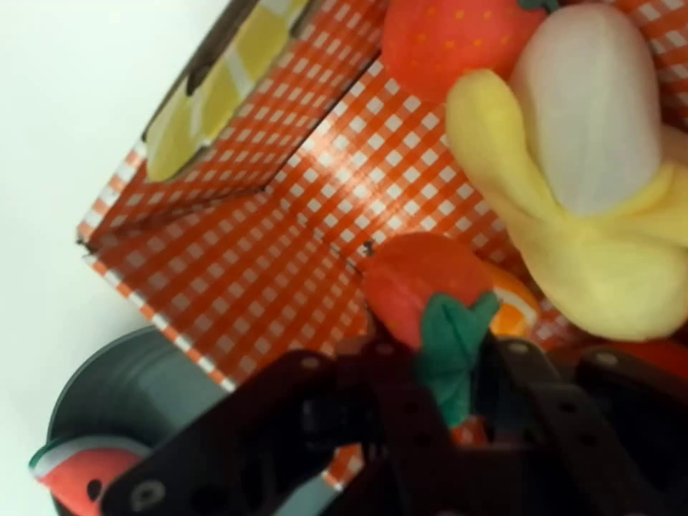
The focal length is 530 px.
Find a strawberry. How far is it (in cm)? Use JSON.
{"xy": [447, 36], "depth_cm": 16.1}
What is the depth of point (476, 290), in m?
0.14
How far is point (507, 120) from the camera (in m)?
0.15
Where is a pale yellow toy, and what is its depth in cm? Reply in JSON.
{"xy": [593, 194], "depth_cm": 15.2}
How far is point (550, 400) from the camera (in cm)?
9.9
